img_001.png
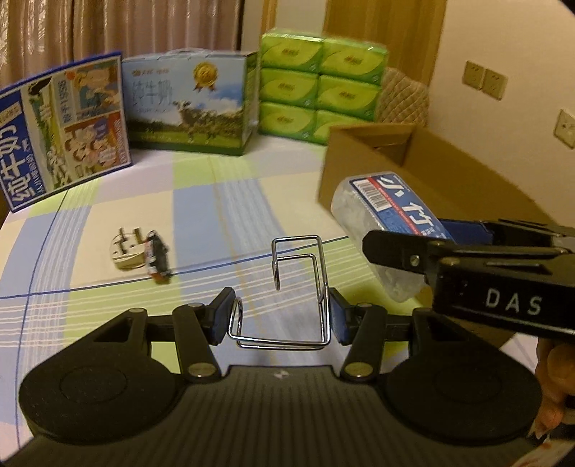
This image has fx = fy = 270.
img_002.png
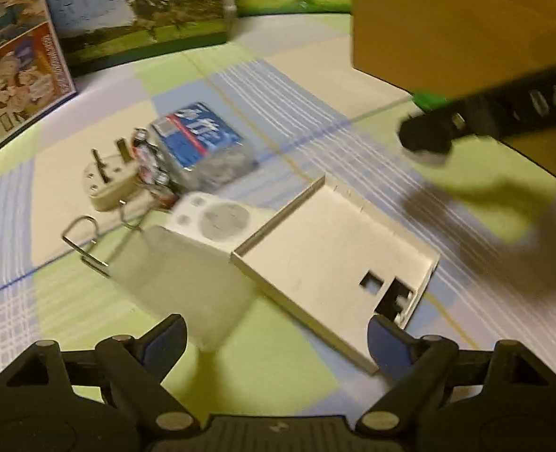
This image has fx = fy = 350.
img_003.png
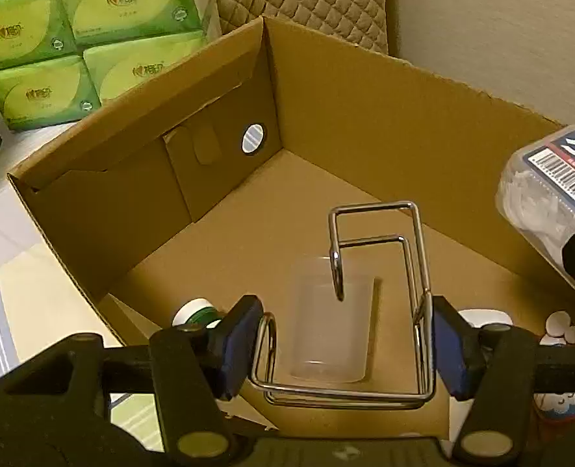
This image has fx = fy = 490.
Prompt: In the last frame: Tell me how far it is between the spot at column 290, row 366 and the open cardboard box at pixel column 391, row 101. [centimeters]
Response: 17.8 cm.

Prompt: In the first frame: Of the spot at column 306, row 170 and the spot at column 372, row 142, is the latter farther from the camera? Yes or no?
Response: No.

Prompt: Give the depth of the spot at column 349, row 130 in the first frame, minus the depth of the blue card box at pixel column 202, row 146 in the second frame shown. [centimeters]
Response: 11.2 cm.

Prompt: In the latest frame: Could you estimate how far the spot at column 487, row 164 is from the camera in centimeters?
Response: 26.9 cm.

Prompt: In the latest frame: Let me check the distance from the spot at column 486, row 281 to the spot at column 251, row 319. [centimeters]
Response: 22.9 cm.

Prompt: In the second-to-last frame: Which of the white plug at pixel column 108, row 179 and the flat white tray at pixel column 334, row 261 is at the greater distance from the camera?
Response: The white plug.

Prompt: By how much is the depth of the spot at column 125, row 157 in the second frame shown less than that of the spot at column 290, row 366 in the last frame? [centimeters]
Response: 4.2 cm.

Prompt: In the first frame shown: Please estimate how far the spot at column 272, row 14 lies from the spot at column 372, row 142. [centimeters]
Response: 78.1 cm.

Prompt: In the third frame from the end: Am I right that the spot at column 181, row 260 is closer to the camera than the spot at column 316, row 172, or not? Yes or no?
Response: Yes.

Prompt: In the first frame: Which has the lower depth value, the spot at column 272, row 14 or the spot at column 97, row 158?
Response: The spot at column 97, row 158.

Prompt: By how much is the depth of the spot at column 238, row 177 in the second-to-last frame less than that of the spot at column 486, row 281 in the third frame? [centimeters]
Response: 5.3 cm.

